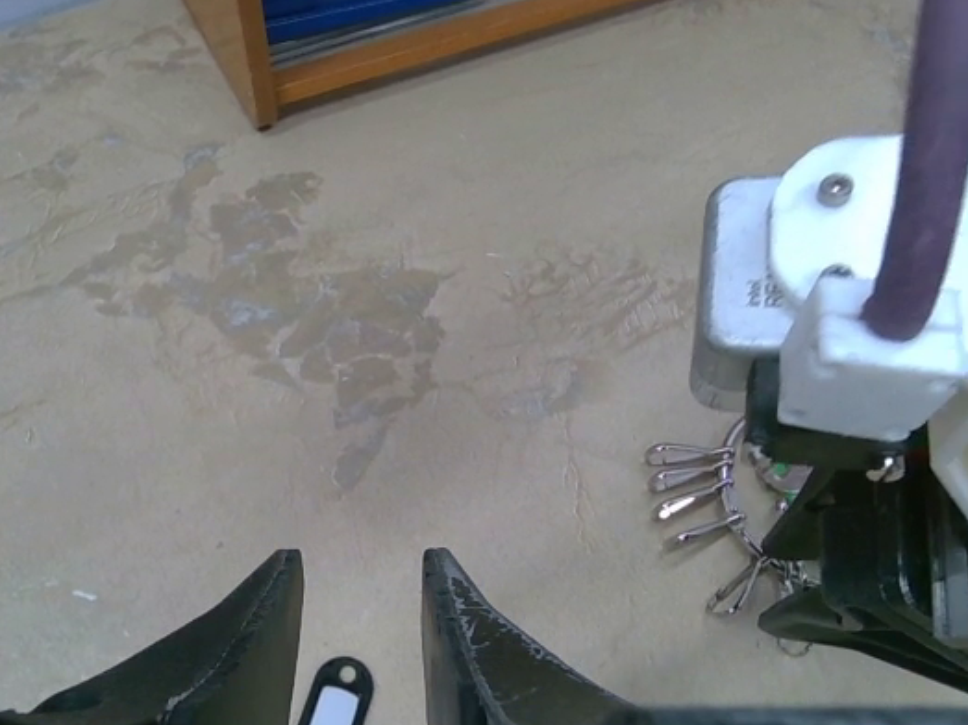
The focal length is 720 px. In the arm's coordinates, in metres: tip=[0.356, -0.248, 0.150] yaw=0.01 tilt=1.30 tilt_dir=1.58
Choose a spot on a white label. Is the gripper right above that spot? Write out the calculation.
White label: pixel (324, 720)
Where the gripper would land: (368, 673)
Gap right in the picture ≈ -0.015 m
Gap up in the picture ≈ -0.017 m
Picture right, in the arm's axes = (cos(yaw), sin(yaw)) = (cos(0.01), sin(0.01)) = (1.000, 0.010)
Picture up, in the arm's axes = (-sin(yaw), cos(yaw)) = (-0.010, 1.000)
Move = gap right × picture right + gap up × picture up = -0.015 × (1.000, 0.010) + (-0.017) × (-0.010, 1.000) = (-0.015, -0.017) m
Goal = tip + move = (0.356, -0.248) + (-0.015, -0.017) = (0.341, -0.265) m
Length of the move = √((-0.015)² + (-0.017)²) = 0.023 m
Lined up (within 0.02 m)? 0.023 ≥ 0.02, so no
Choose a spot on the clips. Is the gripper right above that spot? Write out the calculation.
Clips: pixel (707, 494)
Where the gripper would land: (368, 673)
Gap right in the picture ≈ 0.141 m
Gap up in the picture ≈ 0.073 m
Picture right, in the arm's axes = (cos(yaw), sin(yaw)) = (cos(0.01), sin(0.01)) = (1.000, 0.010)
Picture up, in the arm's axes = (-sin(yaw), cos(yaw)) = (-0.010, 1.000)
Move = gap right × picture right + gap up × picture up = 0.141 × (1.000, 0.010) + 0.073 × (-0.010, 1.000) = (0.140, 0.074) m
Goal = tip + move = (0.356, -0.248) + (0.140, 0.074) = (0.496, -0.174) m
Length of the move = √(0.140² + 0.074²) = 0.158 m
Lined up (within 0.02 m)? 0.158 ≥ 0.02, so no
